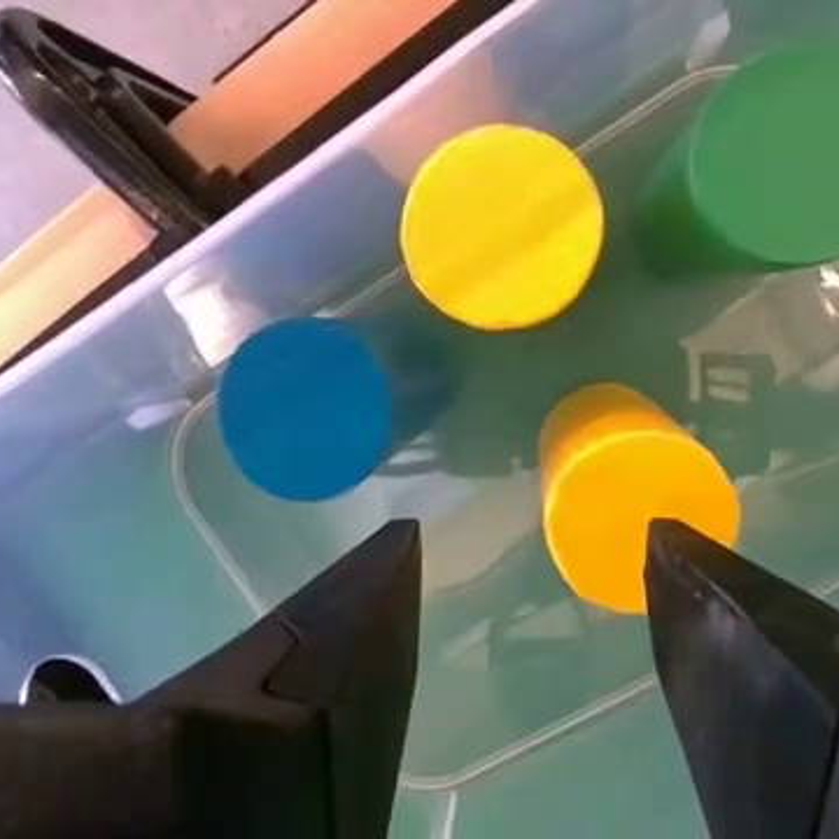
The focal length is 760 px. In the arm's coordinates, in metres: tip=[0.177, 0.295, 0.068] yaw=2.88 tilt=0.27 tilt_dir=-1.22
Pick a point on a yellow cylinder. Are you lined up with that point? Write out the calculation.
Yellow cylinder: at (635, 474)
Where the gripper would land: (543, 545)
Offset right in the image ≈ 0.014 m
Offset up in the image ≈ 0.011 m
Image right, in the arm's axes = (cos(yaw), sin(yaw)) = (cos(2.88), sin(2.88)) = (-0.966, 0.259)
Image up, in the arm's axes = (-sin(yaw), cos(yaw)) = (-0.259, -0.966)
Move = offset right · image right + offset up · image up = 0.014 · (-0.966, 0.259) + 0.011 · (-0.259, -0.966) = (-0.016, -0.007) m
Goal = tip + move = (0.177, 0.295) + (-0.016, -0.007) = (0.161, 0.288) m
Length of the move = √((-0.016)² + (-0.007)²) = 0.017 m
Lined up (within 0.02 m)? 0.017 < 0.02, so yes
